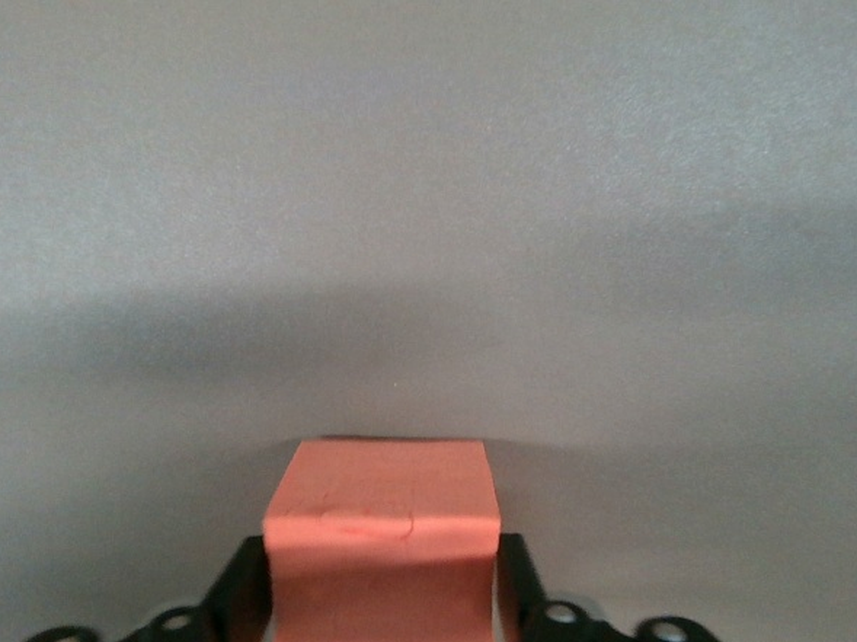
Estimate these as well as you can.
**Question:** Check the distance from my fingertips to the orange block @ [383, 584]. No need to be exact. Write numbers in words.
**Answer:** Twenty-two millimetres

